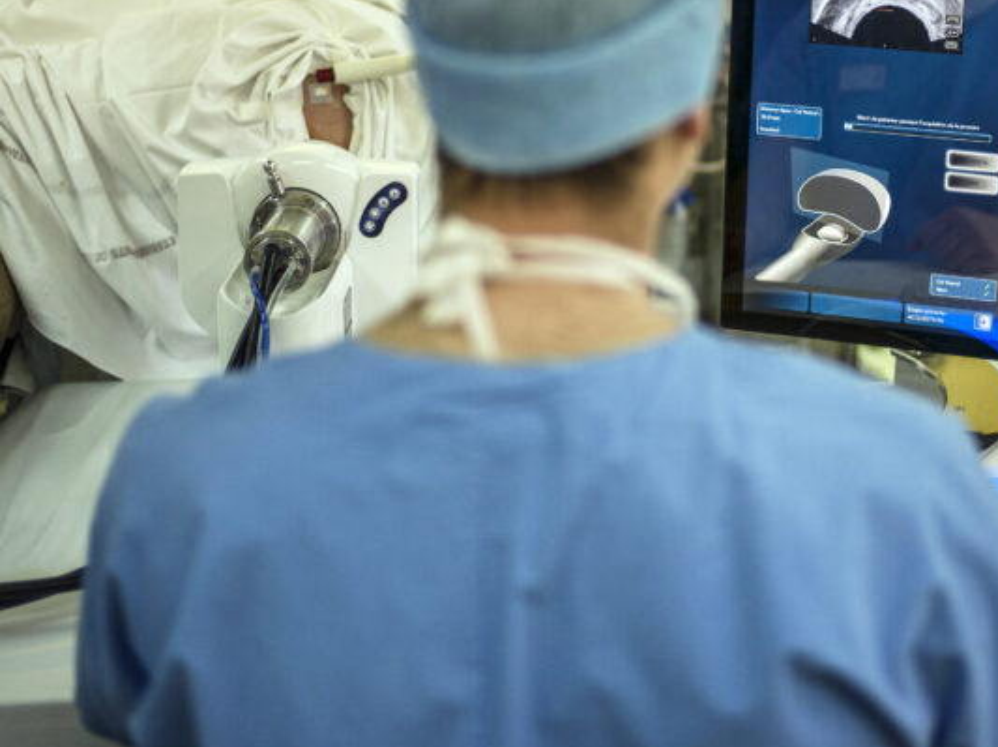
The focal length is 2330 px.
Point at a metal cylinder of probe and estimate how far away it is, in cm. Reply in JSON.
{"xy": [294, 234], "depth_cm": 210.1}
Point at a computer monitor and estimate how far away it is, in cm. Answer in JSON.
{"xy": [886, 88], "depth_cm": 217.4}
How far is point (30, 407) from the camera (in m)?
2.442
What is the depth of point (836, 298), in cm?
224.5
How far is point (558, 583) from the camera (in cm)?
148.3
